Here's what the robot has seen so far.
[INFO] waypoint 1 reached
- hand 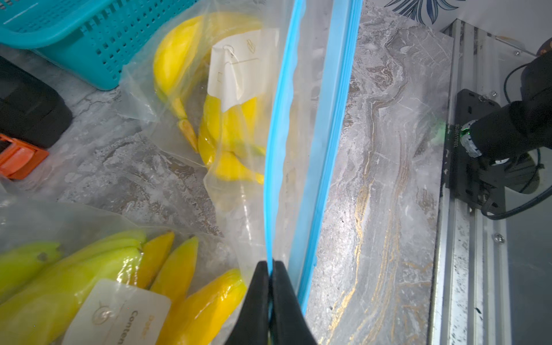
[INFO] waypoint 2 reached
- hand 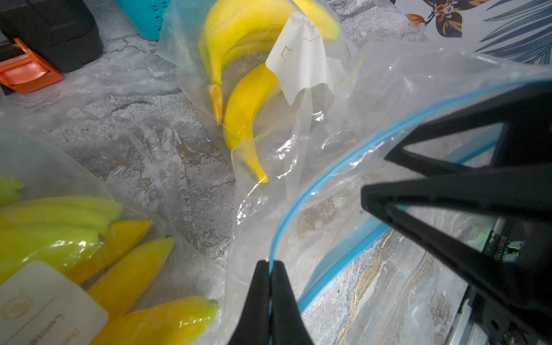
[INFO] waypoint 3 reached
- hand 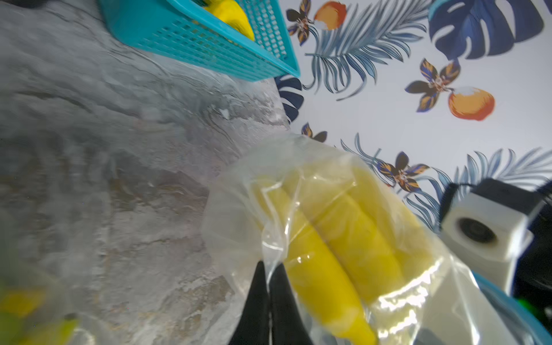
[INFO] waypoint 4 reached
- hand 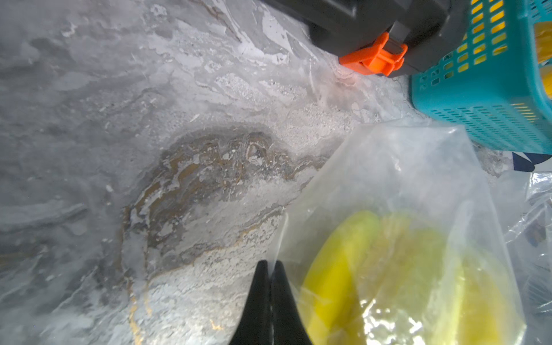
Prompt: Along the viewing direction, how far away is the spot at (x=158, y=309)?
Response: 0.112 m

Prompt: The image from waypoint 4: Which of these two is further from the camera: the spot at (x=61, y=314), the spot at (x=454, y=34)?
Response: The spot at (x=454, y=34)

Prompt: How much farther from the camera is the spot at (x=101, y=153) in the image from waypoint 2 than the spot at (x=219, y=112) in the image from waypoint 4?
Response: 0.057 m

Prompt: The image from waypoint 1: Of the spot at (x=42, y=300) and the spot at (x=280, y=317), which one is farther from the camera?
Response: The spot at (x=42, y=300)

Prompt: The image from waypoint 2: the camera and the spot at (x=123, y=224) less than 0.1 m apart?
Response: No

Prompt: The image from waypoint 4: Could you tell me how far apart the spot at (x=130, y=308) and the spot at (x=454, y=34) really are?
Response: 0.299 m

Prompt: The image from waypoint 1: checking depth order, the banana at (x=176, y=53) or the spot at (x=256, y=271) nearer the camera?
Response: The spot at (x=256, y=271)

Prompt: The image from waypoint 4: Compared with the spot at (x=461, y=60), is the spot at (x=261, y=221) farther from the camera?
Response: No

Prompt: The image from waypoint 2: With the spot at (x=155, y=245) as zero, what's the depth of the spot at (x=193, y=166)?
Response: 0.045 m

